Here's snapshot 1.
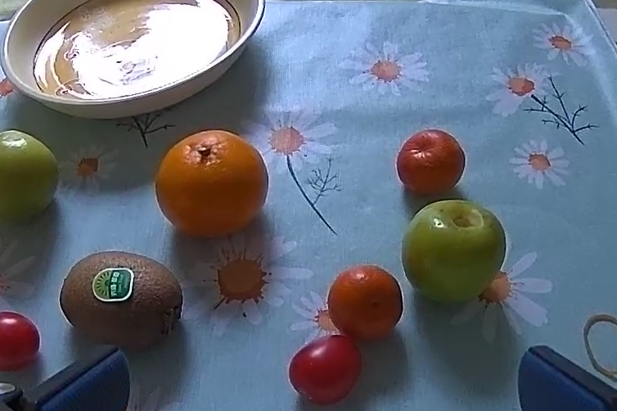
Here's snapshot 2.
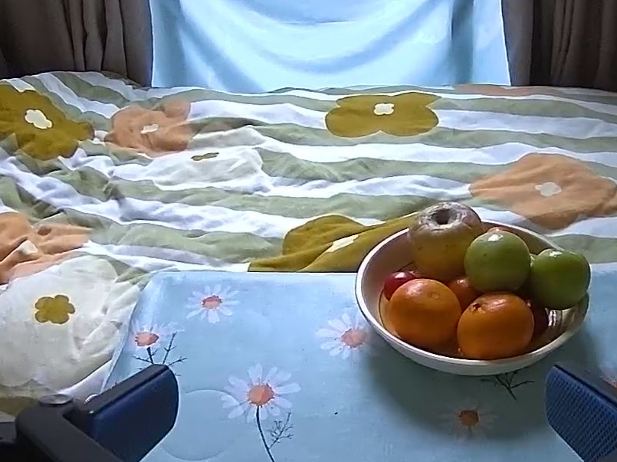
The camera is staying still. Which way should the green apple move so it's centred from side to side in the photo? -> left
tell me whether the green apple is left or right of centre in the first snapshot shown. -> left
